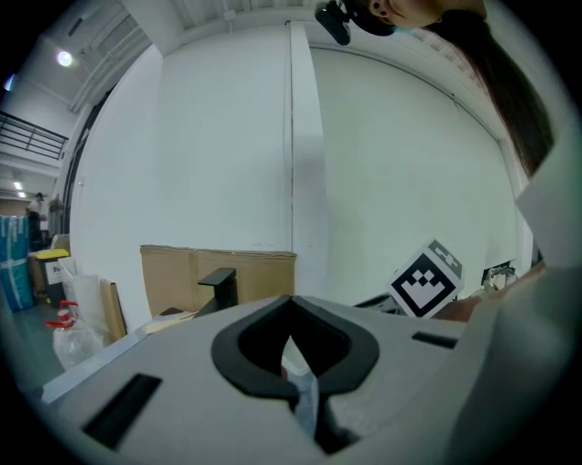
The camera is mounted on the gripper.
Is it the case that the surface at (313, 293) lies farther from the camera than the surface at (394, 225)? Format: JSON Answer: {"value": false}
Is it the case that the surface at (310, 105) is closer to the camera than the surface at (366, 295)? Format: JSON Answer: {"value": true}
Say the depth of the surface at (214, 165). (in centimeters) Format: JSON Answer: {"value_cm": 40.5}
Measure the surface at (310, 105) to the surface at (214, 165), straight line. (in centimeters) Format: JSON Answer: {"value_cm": 39.7}
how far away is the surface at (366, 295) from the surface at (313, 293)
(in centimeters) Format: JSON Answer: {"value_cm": 39.4}
